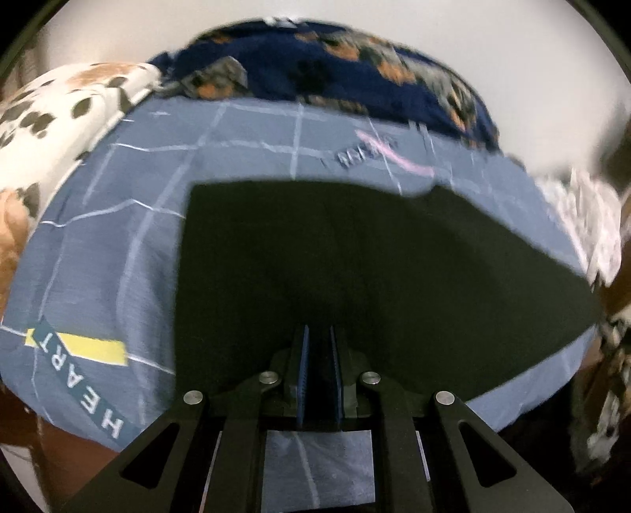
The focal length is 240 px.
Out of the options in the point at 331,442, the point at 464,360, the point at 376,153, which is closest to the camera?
the point at 331,442

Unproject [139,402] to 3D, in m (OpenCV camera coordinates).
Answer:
(-0.114, 0.087, 0.107)

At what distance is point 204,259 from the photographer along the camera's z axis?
0.140 meters

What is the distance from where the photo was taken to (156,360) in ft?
0.387

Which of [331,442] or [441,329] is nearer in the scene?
[331,442]

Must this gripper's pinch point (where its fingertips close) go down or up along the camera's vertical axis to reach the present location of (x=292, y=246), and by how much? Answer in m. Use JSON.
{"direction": "up", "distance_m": 0.048}

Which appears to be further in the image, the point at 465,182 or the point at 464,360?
the point at 465,182

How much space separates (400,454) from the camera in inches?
1.75

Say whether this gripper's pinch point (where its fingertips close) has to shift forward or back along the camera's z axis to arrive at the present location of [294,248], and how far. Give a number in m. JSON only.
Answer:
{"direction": "forward", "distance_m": 0.027}

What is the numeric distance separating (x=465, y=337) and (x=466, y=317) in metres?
0.018

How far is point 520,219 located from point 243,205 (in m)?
0.487

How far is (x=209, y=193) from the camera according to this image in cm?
16.0

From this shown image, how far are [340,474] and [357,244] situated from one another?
157 mm

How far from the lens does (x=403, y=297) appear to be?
0.165 metres

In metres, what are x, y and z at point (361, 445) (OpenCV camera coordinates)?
(0.029, 0.112, 0.121)

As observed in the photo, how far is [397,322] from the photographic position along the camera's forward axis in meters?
0.156

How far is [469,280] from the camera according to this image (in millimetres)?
187

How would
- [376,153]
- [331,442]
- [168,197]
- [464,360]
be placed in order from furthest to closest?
[376,153]
[168,197]
[464,360]
[331,442]

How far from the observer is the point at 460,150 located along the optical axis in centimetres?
41.1

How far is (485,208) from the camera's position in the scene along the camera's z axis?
313 millimetres

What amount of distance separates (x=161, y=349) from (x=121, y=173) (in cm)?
21.7

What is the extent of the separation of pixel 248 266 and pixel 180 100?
401 mm

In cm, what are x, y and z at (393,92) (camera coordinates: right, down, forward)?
(14.0, -31.9, 34.3)

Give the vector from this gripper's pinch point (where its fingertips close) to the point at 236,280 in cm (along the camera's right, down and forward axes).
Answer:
(-4.7, -2.7, 0.8)

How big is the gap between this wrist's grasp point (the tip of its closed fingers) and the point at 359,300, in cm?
4.0

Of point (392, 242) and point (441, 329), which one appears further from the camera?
point (392, 242)

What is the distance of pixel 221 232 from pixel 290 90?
335 mm
